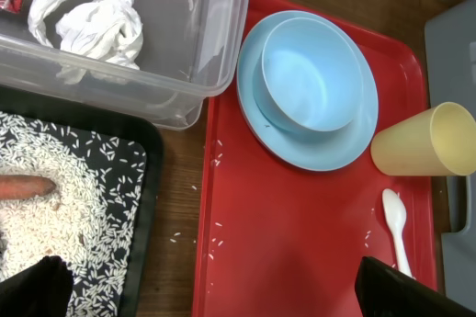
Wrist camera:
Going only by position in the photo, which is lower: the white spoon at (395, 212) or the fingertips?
The fingertips are lower in the photo.
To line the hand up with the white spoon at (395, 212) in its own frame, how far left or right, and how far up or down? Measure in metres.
The gripper should go 0.219m to the right and 0.134m down.
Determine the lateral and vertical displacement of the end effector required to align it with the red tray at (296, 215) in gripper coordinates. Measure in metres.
Aligning the claw with the red tray at (296, 215) in the end effector's frame takes 0.089m to the right and 0.116m down.
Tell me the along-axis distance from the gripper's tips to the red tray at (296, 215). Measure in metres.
Something like 0.193m.
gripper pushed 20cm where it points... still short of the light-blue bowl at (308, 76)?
Yes
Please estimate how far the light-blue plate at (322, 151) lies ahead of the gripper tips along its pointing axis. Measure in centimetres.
About 24.1cm, forward only.
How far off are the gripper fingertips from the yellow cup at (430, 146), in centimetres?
Something like 29.1cm.
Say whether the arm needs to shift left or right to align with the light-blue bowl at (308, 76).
It's right for the light-blue bowl at (308, 76).
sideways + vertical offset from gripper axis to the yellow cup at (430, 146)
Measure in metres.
In the gripper frame, pointing the fingers straight at the yellow cup at (430, 146) calls for a shift of 0.212m to the right and 0.037m down.
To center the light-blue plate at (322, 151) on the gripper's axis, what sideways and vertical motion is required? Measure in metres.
It's 0.124m to the right and 0.061m down.
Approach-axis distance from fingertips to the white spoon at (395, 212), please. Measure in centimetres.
The white spoon at (395, 212) is 22.5cm ahead.
